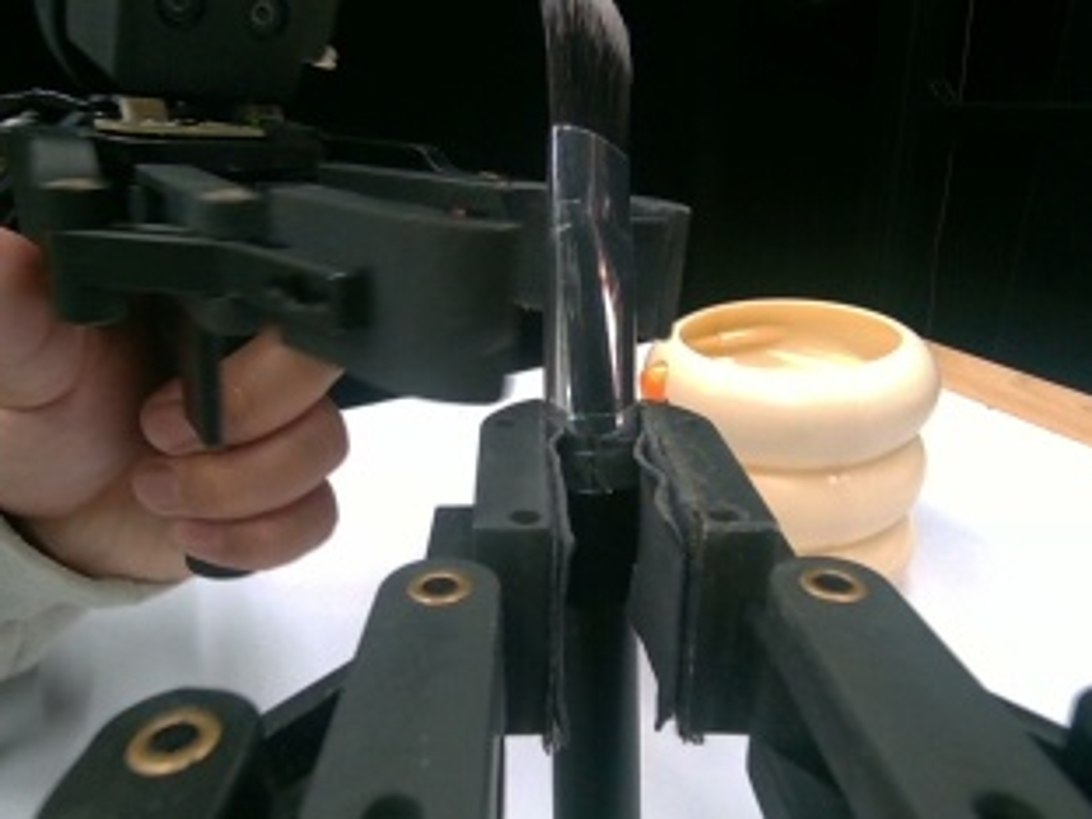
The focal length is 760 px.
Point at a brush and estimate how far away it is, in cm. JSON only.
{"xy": [586, 50], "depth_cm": 9.3}
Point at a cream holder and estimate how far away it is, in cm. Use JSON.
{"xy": [810, 376], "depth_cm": 24.0}
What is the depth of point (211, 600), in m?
0.32
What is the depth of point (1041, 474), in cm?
36.0
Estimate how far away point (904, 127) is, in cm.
126.8
